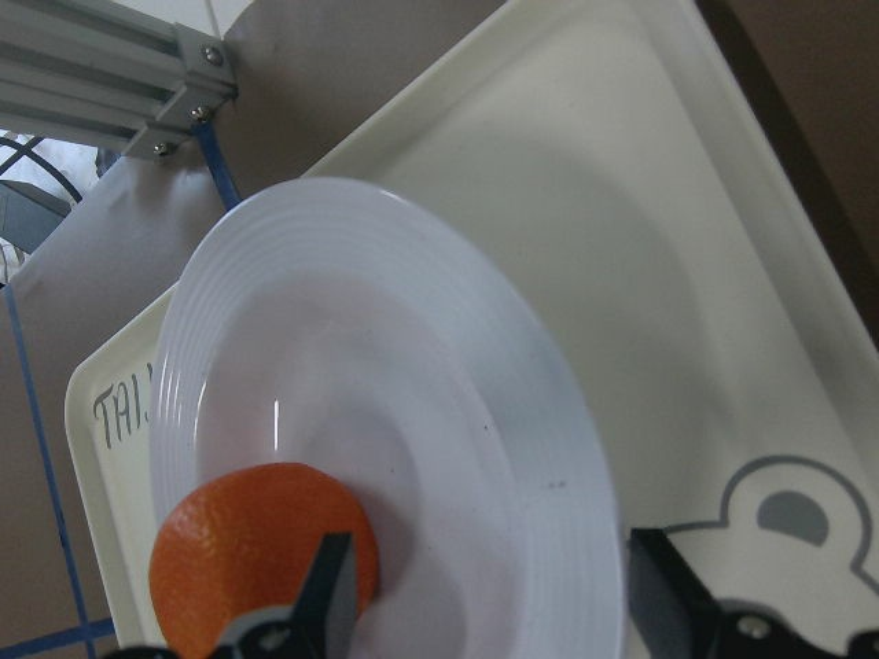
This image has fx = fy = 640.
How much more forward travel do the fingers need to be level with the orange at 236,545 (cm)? approx. 3.7 cm
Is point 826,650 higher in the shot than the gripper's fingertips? no
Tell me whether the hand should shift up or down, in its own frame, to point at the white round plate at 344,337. up
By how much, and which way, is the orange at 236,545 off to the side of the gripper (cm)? 7.6 cm to the left
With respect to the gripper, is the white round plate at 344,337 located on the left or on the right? left
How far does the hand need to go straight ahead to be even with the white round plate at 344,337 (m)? approx. 0.084 m
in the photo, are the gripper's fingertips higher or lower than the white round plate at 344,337 lower
